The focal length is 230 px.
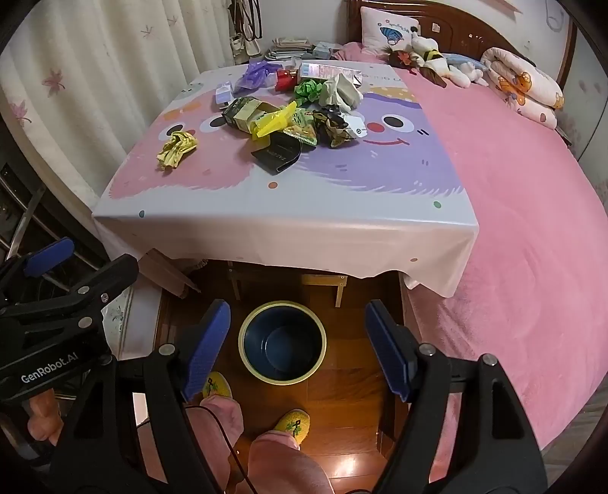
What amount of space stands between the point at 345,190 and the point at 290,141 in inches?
4.24

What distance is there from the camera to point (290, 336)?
76.0 centimetres

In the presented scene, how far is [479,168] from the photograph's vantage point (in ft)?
1.687

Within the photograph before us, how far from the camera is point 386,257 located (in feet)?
1.061

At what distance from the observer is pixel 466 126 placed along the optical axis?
62.9 cm

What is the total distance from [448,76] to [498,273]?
1.139 m

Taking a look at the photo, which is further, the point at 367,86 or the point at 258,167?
the point at 367,86

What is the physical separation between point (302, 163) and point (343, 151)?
68mm

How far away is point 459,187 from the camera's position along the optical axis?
29.2 centimetres

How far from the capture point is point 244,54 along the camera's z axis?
3.441ft

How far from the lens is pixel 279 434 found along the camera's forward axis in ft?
1.721

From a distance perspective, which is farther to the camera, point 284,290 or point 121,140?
point 284,290

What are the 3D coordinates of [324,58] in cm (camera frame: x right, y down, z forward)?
(14.6, -104.0, 105.3)

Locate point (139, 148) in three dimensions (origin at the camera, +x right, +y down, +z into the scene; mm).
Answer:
(-364, -204, 412)

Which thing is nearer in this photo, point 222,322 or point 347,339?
point 222,322

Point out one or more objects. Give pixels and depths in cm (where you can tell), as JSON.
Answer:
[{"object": "bin", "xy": [281, 341], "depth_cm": 75.1}, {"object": "pink bed", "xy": [513, 190]}]

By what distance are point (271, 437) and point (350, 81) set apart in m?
0.899

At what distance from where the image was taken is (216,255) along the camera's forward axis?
1.185 ft
